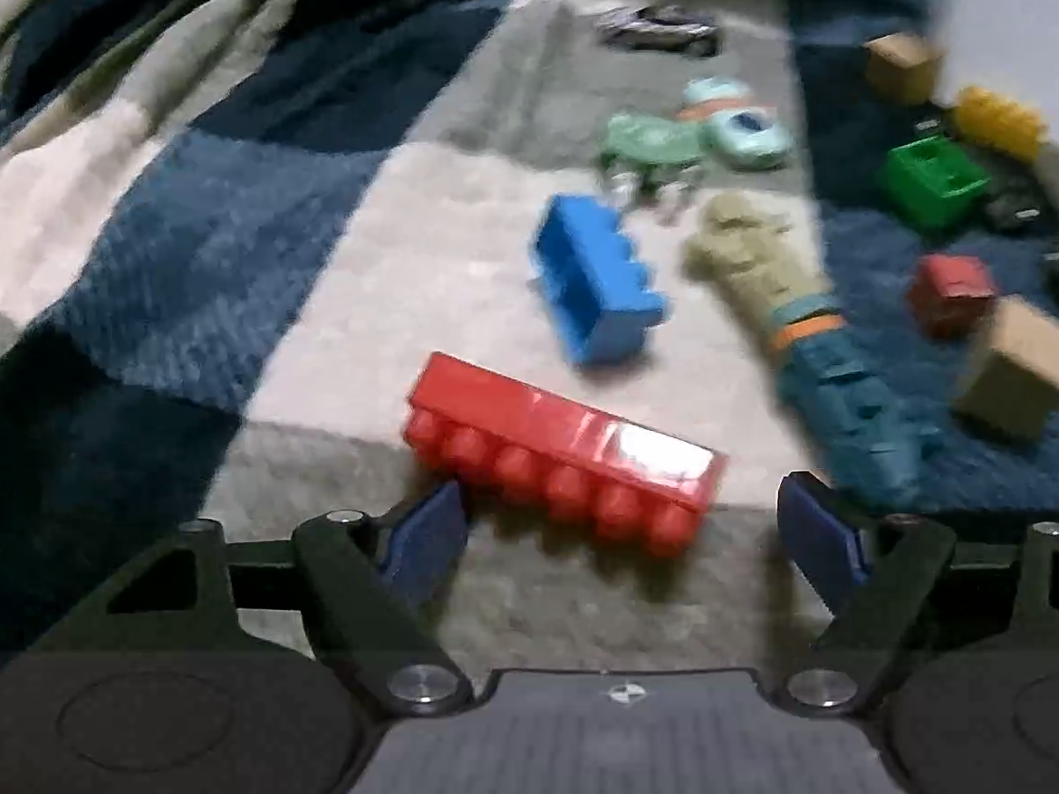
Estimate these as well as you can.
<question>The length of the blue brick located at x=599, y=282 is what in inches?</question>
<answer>2.1 inches.</answer>
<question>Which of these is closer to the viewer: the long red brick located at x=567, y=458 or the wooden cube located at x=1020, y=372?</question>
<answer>The long red brick.</answer>
